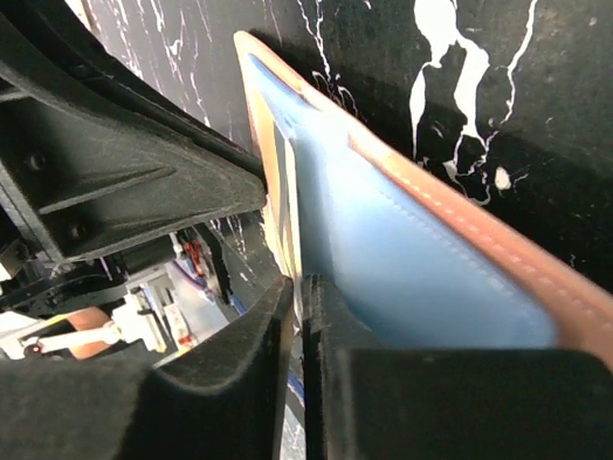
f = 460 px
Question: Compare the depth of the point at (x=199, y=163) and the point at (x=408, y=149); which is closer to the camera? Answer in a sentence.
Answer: Comparing the point at (x=199, y=163) and the point at (x=408, y=149), the smaller distance from the camera belongs to the point at (x=408, y=149).

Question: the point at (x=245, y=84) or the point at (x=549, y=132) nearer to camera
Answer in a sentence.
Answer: Comparing the point at (x=245, y=84) and the point at (x=549, y=132), the smaller distance from the camera belongs to the point at (x=549, y=132).

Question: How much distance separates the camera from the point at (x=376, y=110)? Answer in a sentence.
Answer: In camera coordinates, the point at (x=376, y=110) has a depth of 119mm.

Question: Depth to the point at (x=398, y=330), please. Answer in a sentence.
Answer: The camera's distance to the point at (x=398, y=330) comes out to 134mm.

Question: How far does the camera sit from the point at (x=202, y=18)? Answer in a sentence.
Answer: The estimated depth of the point at (x=202, y=18) from the camera is 196mm.

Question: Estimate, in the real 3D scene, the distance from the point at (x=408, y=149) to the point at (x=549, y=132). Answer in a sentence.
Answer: The segment joining the point at (x=408, y=149) and the point at (x=549, y=132) has a length of 39mm.

